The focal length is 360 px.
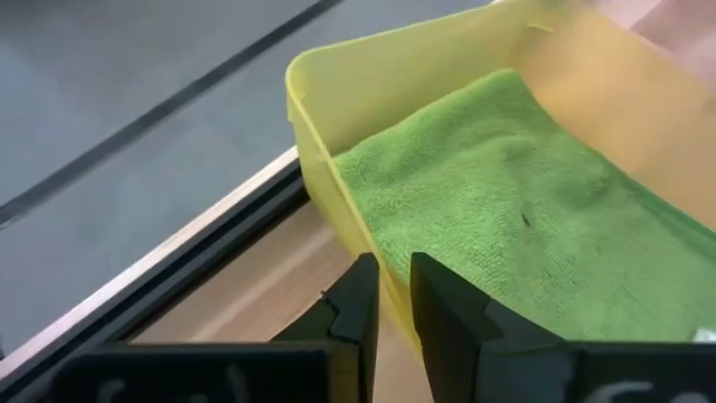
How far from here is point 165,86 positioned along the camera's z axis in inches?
56.22

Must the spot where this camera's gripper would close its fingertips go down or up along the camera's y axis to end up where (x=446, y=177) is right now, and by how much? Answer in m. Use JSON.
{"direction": "up", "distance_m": 0.034}

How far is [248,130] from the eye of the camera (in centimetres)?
130.4

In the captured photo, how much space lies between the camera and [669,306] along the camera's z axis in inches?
7.11

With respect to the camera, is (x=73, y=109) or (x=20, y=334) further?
(x=73, y=109)

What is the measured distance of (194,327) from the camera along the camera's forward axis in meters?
0.21

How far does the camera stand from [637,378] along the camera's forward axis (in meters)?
0.04

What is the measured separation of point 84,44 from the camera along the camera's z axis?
157.4 cm

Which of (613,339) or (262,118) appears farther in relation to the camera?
(262,118)

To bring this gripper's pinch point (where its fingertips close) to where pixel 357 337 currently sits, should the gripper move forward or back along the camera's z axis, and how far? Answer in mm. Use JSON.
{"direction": "back", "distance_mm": 50}

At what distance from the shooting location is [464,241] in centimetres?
18.4

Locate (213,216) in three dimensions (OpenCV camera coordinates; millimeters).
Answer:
(-92, 7, 224)

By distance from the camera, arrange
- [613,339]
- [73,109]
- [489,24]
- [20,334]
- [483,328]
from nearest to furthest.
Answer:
[483,328]
[613,339]
[489,24]
[20,334]
[73,109]

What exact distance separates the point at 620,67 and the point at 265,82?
1.33 meters

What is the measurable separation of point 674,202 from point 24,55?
88.48 inches

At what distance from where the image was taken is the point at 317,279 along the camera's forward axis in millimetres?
214

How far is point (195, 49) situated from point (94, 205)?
735mm

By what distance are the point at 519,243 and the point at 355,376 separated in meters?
0.15

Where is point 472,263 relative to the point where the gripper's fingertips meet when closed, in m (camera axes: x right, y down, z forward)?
(0.045, 0.010, 0.070)

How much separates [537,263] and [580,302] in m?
0.03

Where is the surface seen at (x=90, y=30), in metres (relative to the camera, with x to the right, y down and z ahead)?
(-1.214, -0.781, 1.604)

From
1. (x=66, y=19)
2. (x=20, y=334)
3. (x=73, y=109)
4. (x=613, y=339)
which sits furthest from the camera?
(x=66, y=19)

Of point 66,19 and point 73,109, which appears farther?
point 66,19

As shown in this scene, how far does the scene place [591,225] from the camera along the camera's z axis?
0.20 meters

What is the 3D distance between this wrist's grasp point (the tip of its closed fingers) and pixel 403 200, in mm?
89

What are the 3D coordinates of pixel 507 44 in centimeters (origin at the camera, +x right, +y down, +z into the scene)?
(9.8, -10.8, 24.2)

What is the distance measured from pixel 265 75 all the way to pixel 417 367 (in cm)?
140.8
